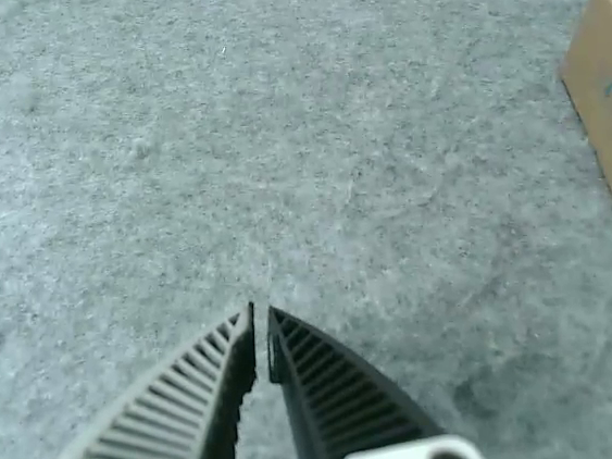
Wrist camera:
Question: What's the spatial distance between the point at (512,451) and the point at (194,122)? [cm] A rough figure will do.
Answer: Roughly 22 centimeters

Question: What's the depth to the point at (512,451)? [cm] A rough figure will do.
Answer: Roughly 18 centimeters

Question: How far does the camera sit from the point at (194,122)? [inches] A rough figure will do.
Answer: Roughly 11 inches

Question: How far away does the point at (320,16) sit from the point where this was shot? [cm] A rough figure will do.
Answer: Roughly 32 centimeters

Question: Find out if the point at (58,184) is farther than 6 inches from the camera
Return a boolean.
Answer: True

